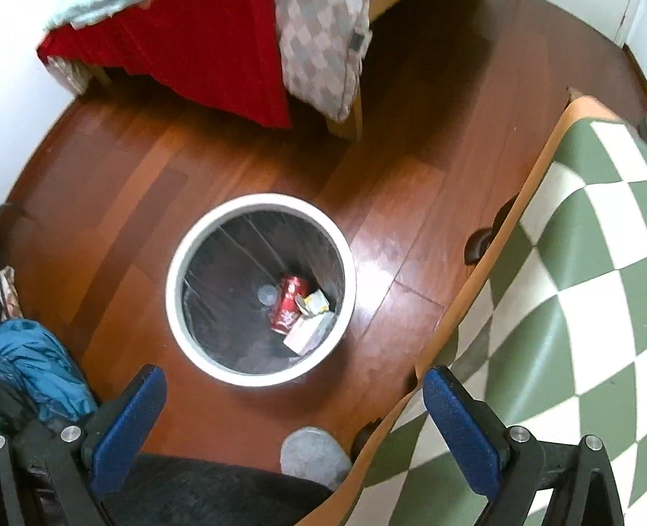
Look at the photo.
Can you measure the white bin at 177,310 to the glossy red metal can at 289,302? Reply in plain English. Approximately 221 mm.
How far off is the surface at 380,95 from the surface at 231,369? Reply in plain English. approx 778 mm
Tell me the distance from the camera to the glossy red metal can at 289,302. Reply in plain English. I'd say 537 mm.
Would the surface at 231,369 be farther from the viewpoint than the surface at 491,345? Yes.
